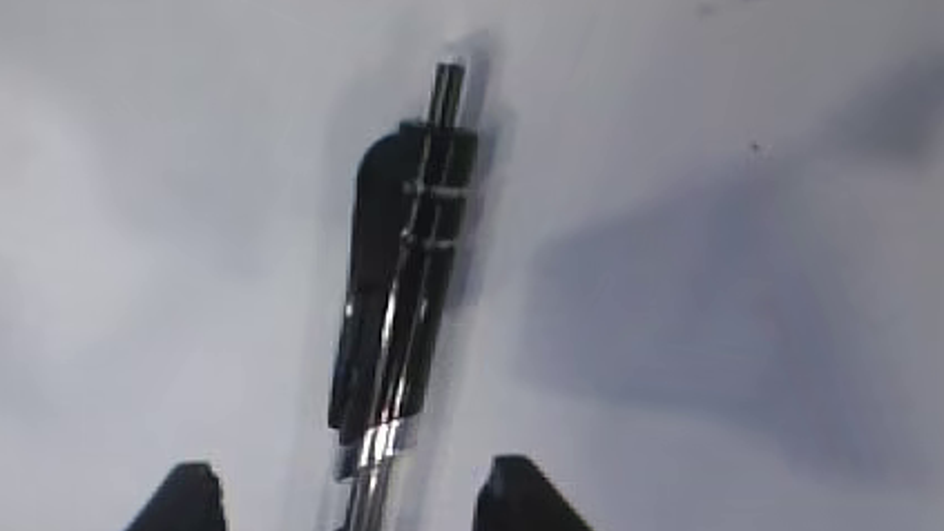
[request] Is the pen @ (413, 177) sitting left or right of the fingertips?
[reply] Right
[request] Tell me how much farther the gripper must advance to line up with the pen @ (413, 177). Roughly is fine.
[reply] 4 cm
